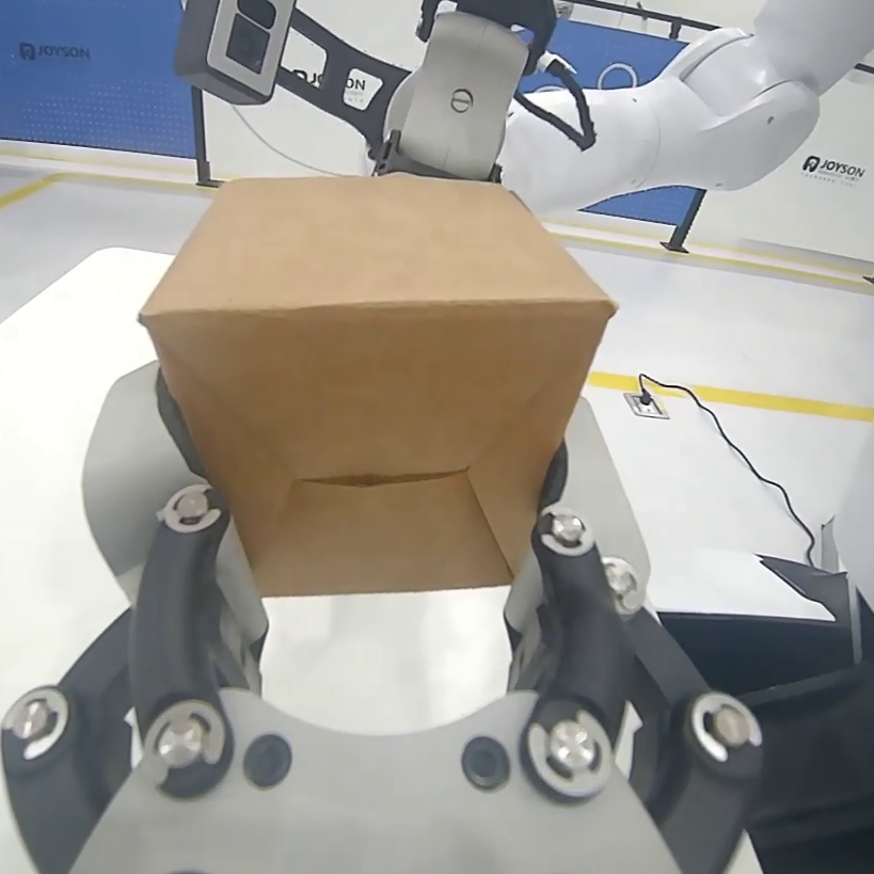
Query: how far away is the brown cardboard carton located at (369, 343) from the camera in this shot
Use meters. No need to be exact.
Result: 0.09
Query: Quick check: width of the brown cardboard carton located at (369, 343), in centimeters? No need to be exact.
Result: 8
